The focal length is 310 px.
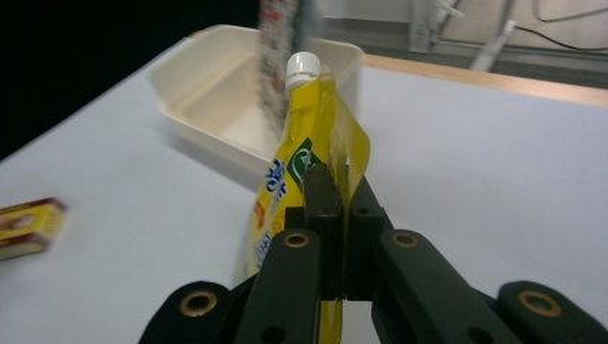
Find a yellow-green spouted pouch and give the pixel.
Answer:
(304, 154)

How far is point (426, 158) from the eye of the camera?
31.6 cm

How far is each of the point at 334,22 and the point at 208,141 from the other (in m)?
1.762

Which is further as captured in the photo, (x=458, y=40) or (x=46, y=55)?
(x=458, y=40)

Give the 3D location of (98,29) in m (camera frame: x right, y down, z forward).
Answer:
(-0.761, -0.528, 1.146)

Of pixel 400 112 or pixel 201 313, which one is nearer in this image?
pixel 201 313

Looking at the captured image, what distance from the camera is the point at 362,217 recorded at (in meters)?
0.078

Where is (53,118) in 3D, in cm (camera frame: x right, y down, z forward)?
(-91.9, -19.6, 113.8)

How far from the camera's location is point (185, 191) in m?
0.355

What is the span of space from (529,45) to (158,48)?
1702mm

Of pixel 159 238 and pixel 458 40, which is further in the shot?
pixel 458 40

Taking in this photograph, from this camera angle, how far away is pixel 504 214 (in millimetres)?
261

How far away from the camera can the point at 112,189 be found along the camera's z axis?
1.248 ft

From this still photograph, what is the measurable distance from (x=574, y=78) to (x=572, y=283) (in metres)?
1.476

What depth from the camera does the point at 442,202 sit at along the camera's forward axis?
280mm

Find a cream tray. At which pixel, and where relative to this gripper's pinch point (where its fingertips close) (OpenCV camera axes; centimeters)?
(215,89), offset (-11.5, -10.6, 26.7)

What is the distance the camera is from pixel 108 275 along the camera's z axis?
301mm

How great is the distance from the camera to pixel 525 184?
0.275 metres

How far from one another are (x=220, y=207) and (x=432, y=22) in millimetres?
1549
